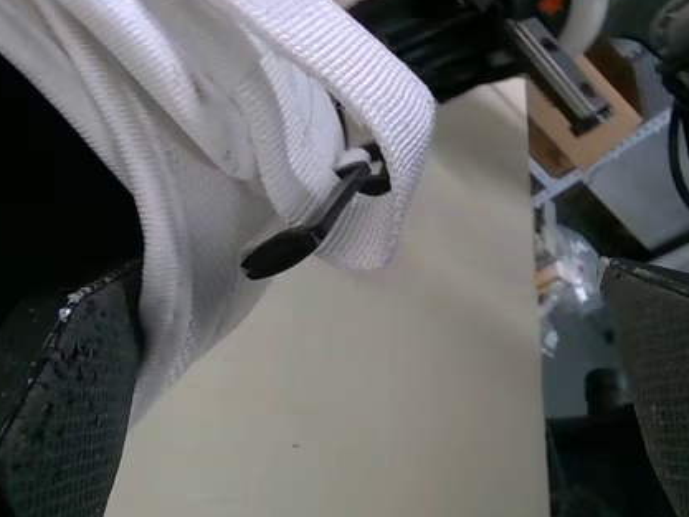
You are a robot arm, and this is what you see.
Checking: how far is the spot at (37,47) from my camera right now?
About 8.0 centimetres.

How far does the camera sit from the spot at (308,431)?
About 16.6 centimetres.

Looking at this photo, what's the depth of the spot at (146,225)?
About 8.4 centimetres.

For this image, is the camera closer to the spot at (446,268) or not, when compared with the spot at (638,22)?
Yes.

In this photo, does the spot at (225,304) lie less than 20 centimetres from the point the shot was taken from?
Yes.

